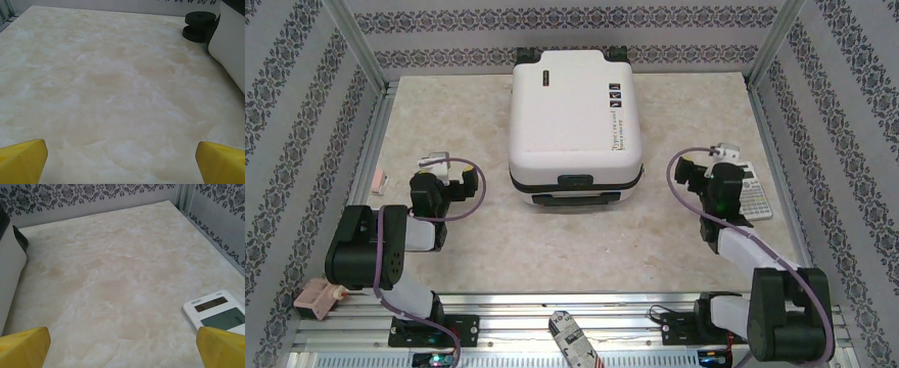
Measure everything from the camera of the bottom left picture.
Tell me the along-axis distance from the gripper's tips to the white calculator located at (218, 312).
0.098 m
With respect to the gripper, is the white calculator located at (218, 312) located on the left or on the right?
Right
